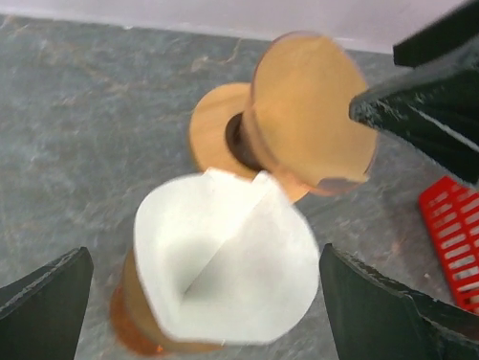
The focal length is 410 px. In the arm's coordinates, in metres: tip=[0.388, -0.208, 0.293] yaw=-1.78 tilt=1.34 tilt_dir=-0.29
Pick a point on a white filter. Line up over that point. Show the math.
White filter: pixel (236, 213)
Where the gripper would land: (165, 299)
Gap right in the picture ≈ 0.039 m
Gap up in the picture ≈ 0.051 m
Picture right, in the arm's axes = (cos(yaw), sin(yaw)) = (cos(-1.78), sin(-1.78)) = (-0.208, -0.978)
Picture up, in the arm's axes = (-sin(yaw), cos(yaw)) = (0.978, -0.208)
Move = gap right × picture right + gap up × picture up = 0.039 × (-0.208, -0.978) + 0.051 × (0.978, -0.208) = (0.042, -0.049) m
Target = tip + move = (0.388, -0.208) + (0.042, -0.049) = (0.430, -0.257) m
Distance to move = √(0.042² + (-0.049)²) = 0.065 m
Lined up before moving (within 0.02 m)? 0.065 ≥ 0.02, so no
